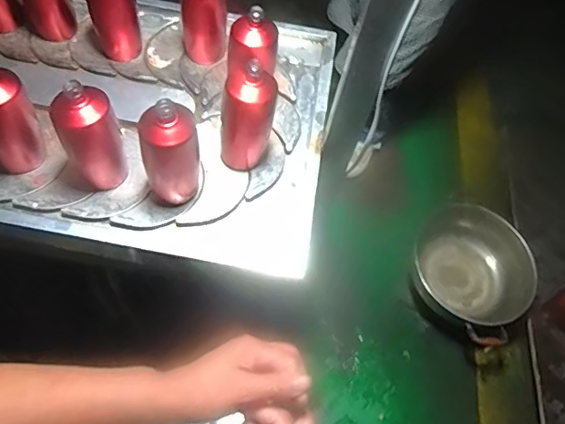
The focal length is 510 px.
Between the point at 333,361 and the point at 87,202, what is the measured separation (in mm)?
874

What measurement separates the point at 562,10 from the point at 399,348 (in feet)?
3.858

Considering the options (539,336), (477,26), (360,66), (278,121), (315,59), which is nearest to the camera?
(360,66)

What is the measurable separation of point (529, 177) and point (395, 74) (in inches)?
24.66

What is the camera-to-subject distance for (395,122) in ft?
6.502

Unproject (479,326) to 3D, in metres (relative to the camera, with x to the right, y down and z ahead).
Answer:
(0.488, 0.275, 1.296)

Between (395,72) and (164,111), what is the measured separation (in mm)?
811

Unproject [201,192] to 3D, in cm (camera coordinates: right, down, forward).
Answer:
(-13.2, -3.5, 84.5)

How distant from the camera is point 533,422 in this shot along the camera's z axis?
4.450 ft

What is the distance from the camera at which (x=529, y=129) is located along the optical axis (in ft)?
5.375

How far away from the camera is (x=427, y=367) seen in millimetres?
1464

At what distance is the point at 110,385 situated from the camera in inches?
17.22

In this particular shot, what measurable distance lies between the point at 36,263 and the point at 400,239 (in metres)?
0.937

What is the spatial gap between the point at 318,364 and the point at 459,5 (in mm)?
1256

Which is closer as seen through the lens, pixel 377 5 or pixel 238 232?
pixel 377 5

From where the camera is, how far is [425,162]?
192.9 cm

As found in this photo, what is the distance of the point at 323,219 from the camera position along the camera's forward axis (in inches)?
60.89

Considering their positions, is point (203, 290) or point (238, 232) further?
point (203, 290)

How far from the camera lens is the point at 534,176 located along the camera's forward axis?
1602mm

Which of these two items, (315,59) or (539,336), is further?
(539,336)

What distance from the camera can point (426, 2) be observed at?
110.2 centimetres

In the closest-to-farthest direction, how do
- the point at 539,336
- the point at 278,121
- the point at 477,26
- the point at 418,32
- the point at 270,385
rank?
the point at 270,385, the point at 278,121, the point at 418,32, the point at 539,336, the point at 477,26

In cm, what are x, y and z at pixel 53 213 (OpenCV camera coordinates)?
(-35.2, -0.1, 79.9)
